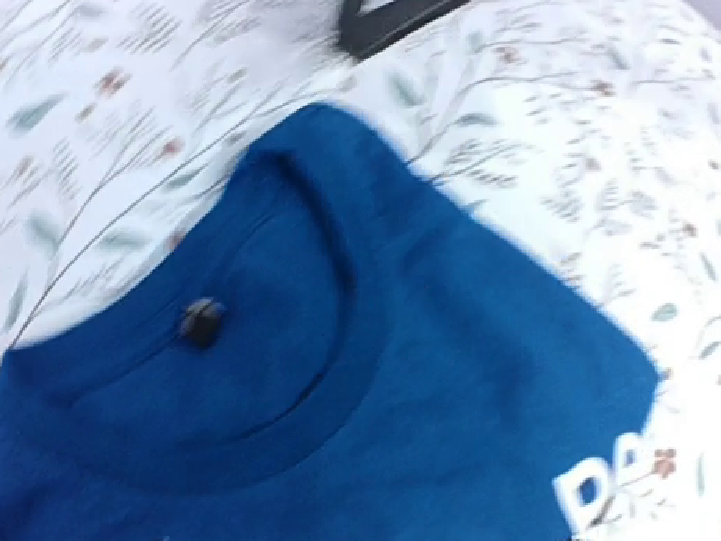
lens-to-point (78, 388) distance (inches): 6.8
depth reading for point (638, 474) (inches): 8.7
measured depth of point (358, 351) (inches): 7.6
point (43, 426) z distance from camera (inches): 6.3
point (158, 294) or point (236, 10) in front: point (158, 294)
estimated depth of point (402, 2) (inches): 7.2
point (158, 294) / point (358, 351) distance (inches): 3.1
